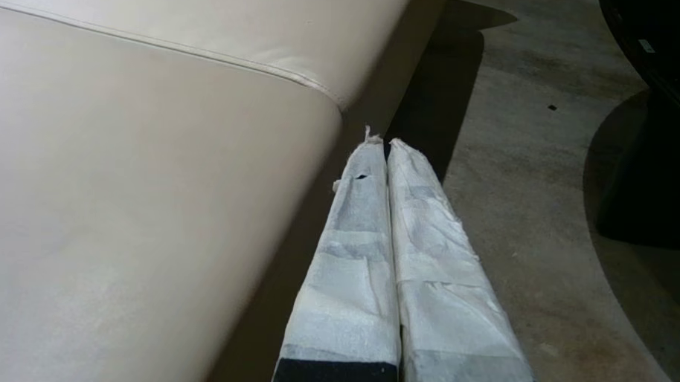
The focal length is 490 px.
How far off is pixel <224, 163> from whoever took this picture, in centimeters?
Roughly 40.0 centimeters from the viewpoint.
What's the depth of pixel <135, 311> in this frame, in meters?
Roughly 0.312 meters.
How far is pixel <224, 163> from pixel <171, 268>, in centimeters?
My estimate is 10.4 centimeters.
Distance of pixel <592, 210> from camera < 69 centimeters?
No
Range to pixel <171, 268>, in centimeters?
Estimated at 33.3 centimeters.
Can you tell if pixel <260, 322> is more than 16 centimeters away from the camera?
Yes
